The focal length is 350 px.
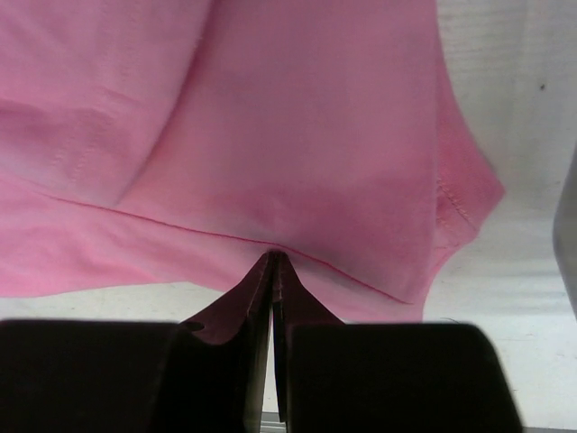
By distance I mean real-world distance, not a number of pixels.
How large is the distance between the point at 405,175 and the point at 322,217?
3.7 centimetres

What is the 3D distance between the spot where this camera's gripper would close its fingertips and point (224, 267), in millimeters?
36

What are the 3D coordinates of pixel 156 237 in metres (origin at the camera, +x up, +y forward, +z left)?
(-0.007, 0.164, 0.061)

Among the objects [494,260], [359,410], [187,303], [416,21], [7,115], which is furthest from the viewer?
[187,303]

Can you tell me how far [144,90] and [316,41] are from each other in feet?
0.182

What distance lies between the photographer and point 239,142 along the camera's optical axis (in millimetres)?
126

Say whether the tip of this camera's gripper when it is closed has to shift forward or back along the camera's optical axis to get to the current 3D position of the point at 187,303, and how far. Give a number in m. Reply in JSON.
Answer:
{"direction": "forward", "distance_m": 0.066}

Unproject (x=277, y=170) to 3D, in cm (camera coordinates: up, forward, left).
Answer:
(1.9, 13.2, 0.4)

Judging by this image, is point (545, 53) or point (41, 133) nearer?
point (545, 53)

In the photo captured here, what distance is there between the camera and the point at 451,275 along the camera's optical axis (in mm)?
171

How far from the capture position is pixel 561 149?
11.7cm

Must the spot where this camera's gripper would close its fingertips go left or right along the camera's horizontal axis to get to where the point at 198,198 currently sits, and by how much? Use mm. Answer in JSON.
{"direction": "left", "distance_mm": 31}

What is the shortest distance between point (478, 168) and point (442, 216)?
24 millimetres

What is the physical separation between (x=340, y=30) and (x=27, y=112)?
107mm

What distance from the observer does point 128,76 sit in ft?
0.354

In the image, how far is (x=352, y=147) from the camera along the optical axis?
12.2 centimetres

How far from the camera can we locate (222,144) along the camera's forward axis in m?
0.127

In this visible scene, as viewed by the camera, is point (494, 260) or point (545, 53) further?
point (494, 260)

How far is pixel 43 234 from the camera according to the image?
16.8 cm

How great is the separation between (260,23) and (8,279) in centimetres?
18.8

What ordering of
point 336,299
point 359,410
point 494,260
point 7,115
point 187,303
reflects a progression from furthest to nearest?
1. point 187,303
2. point 336,299
3. point 494,260
4. point 7,115
5. point 359,410

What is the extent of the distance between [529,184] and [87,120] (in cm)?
15.8

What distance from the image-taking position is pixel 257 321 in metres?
0.082

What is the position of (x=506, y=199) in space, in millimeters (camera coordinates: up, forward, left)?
(9, 135, -84)

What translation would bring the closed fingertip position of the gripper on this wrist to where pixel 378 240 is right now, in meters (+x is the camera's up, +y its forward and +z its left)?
(0.009, 0.001, -0.044)

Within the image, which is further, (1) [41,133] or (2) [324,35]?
(1) [41,133]

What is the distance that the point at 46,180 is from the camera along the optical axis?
128 millimetres
